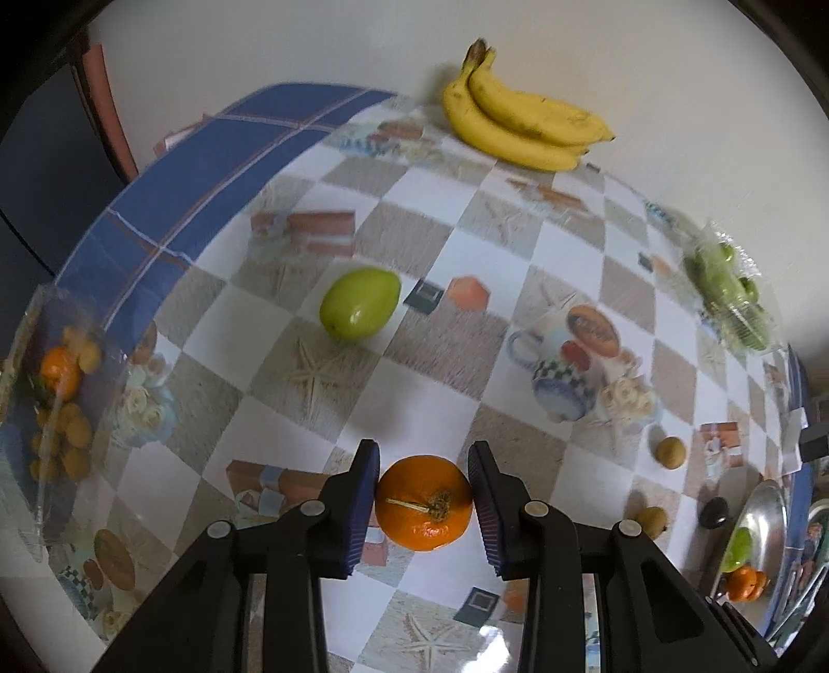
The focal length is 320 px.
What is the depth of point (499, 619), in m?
0.142
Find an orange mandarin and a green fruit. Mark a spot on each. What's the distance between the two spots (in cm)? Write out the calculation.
Orange mandarin: at (424, 501), depth ~ 9.7 cm
Green fruit: at (360, 309), depth ~ 17.1 cm
Gap across the image ~ 8.2 cm
Depth gap = 17.1 - 9.7 = 7.4 cm
Distance = sqrt(gap across the image**2 + depth gap**2) = sqrt(8.2**2 + 7.4**2) = 11.0 cm
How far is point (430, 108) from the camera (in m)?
0.326
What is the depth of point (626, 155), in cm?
29.2
